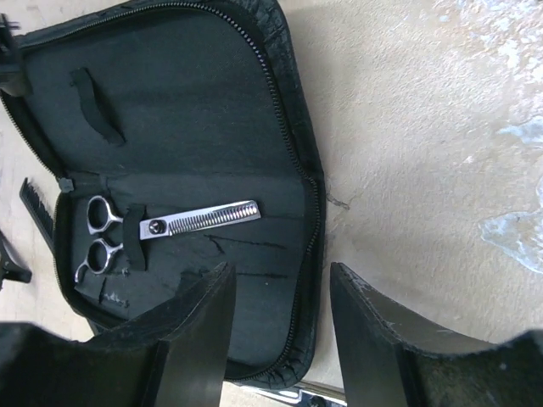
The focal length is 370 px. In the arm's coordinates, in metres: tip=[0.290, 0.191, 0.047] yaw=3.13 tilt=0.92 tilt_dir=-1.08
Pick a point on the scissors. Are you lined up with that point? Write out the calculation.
Scissors: pixel (237, 212)
Spot straight below the gripper: (309, 264)
Error right in the picture ≈ -0.041 m
Error up in the picture ≈ 0.023 m
Picture right, in the arm's axes = (cos(yaw), sin(yaw)) = (cos(3.13), sin(3.13)) = (-1.000, 0.012)
Picture up, in the arm's axes = (-sin(yaw), cos(yaw)) = (-0.012, -1.000)
Move = error right * picture right + error up * picture up = -0.041 * (-1.000, 0.012) + 0.023 * (-0.012, -1.000) = (0.041, -0.023) m
Target = tip + move = (0.290, 0.191) + (0.041, -0.023) = (0.331, 0.168) m
Length of the move = sqrt(0.041^2 + (-0.023)^2) = 0.047 m
Lined up (within 0.02 m)? 0.047 >= 0.02, so no
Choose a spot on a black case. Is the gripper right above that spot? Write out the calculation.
Black case: pixel (167, 75)
Spot straight below the gripper: (309, 264)
Error right in the picture ≈ -0.059 m
Error up in the picture ≈ 0.087 m
Picture right, in the arm's axes = (cos(yaw), sin(yaw)) = (cos(3.13), sin(3.13)) = (-1.000, 0.012)
Picture up, in the arm's axes = (-sin(yaw), cos(yaw)) = (-0.012, -1.000)
Move = error right * picture right + error up * picture up = -0.059 * (-1.000, 0.012) + 0.087 * (-0.012, -1.000) = (0.058, -0.088) m
Target = tip + move = (0.290, 0.191) + (0.058, -0.088) = (0.348, 0.103) m
Length of the move = sqrt(0.058^2 + (-0.088)^2) = 0.105 m
Lined up (within 0.02 m)? 0.105 >= 0.02, so no
